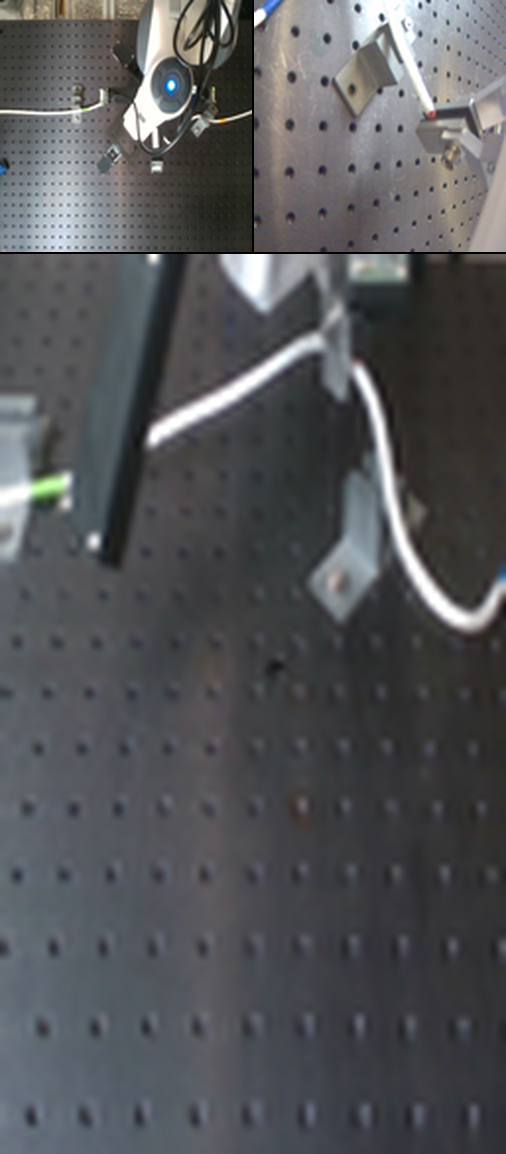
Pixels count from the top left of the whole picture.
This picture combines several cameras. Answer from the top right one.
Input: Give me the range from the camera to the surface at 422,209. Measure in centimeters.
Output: approx. 21.0 cm
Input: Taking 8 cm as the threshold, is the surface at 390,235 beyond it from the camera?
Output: yep
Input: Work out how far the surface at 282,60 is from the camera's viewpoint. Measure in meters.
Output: approx. 0.124 m
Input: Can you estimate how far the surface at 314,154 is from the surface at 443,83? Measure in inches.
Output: approx. 6.1 in
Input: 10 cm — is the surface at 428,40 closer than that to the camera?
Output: nope
